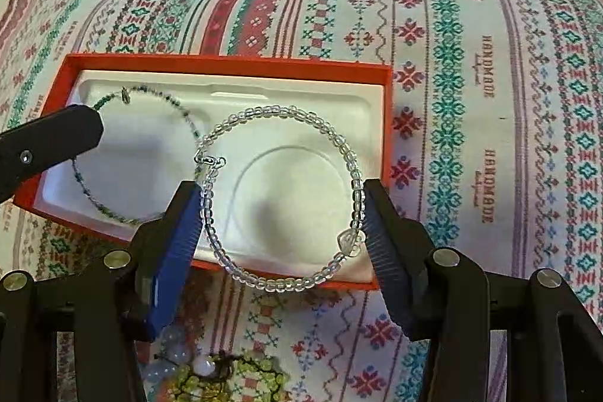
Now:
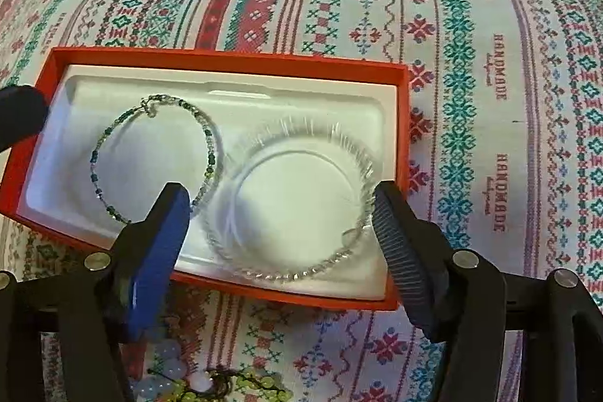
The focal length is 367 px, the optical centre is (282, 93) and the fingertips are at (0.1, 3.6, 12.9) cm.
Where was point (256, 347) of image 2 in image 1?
[256, 332]
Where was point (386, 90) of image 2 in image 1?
[374, 90]
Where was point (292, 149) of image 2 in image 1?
[289, 145]
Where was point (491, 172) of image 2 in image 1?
[479, 166]
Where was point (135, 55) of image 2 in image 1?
[143, 60]
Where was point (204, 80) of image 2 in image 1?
[207, 82]
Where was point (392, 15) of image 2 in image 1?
[384, 19]
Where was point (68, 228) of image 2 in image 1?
[84, 219]
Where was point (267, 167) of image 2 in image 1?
[266, 162]
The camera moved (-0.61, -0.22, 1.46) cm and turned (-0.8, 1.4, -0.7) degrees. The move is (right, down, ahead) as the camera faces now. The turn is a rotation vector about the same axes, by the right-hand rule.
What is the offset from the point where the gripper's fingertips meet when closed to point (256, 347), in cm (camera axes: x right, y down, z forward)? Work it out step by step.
In image 1: (256, 332)
Lens distortion: too large to triangulate
Depth: about 14.5 cm
Right of the camera: about -1.3 cm
Down from the camera: about 12.2 cm
Offset = (right, down, depth) - fingertips = (-1.3, 12.2, 14.5) - (0.1, 3.6, 12.9) = (-1.4, 8.6, 1.6) cm
If I closed now, would that point be between the fingertips? no
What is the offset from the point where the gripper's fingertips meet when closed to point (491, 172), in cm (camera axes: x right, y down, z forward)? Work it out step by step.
In image 1: (479, 166)
Lens distortion: too large to triangulate
Depth: about 16.7 cm
Right of the camera: about 11.0 cm
Down from the camera: about 4.2 cm
Offset = (right, down, depth) - fingertips = (11.0, 4.2, 16.7) - (0.1, 3.6, 12.9) = (10.9, 0.6, 3.8) cm
If I closed now, would that point be between the fingertips? no
